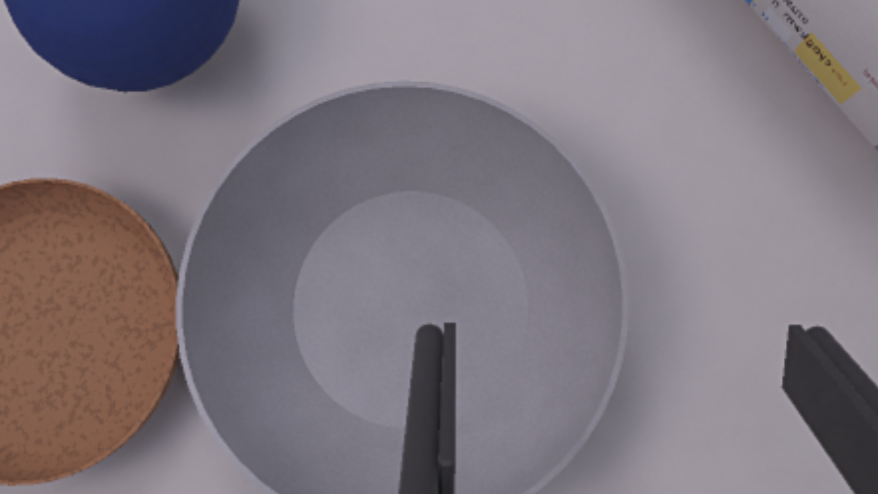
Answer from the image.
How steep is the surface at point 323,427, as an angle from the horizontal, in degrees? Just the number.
43
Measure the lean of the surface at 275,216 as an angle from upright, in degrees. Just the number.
42
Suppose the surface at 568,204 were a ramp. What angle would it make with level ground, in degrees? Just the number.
61
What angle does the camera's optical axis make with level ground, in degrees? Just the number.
82
